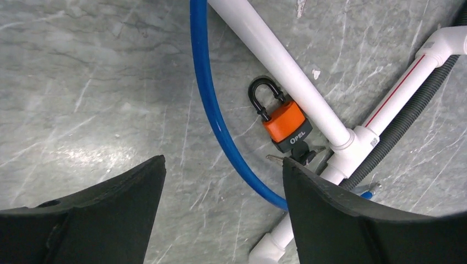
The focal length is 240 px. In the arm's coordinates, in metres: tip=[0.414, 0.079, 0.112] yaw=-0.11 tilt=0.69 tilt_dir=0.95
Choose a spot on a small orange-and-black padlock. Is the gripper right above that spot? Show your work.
Small orange-and-black padlock: at (287, 126)
Spot straight below the gripper: (189, 123)
Error right in the picture ≈ 0.101 m
Error up in the picture ≈ -0.006 m
Picture right, in the arm's axes = (cos(yaw), sin(yaw)) = (cos(-0.11), sin(-0.11)) = (0.994, -0.110)
Picture up, in the arm's axes = (-sin(yaw), cos(yaw)) = (0.110, 0.994)
Move = error right × picture right + error up × picture up = 0.101 × (0.994, -0.110) + (-0.006) × (0.110, 0.994) = (0.100, -0.017) m
New position = tip + move = (0.414, 0.079) + (0.100, -0.017) = (0.514, 0.062) m
Distance to move = √(0.100² + (-0.017)²) = 0.101 m
Lined up (within 0.02 m)? 0.101 ≥ 0.02, so no
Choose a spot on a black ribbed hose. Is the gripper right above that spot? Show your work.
Black ribbed hose: at (396, 129)
Spot straight below the gripper: (189, 123)
Error right in the picture ≈ 0.287 m
Error up in the picture ≈ -0.028 m
Picture right, in the arm's axes = (cos(yaw), sin(yaw)) = (cos(-0.11), sin(-0.11)) = (0.994, -0.110)
Picture up, in the arm's axes = (-sin(yaw), cos(yaw)) = (0.110, 0.994)
Move = error right × picture right + error up × picture up = 0.287 × (0.994, -0.110) + (-0.028) × (0.110, 0.994) = (0.282, -0.059) m
New position = tip + move = (0.414, 0.079) + (0.282, -0.059) = (0.696, 0.020) m
Distance to move = √(0.282² + (-0.059)²) = 0.288 m
Lined up (within 0.02 m)? 0.288 ≥ 0.02, so no
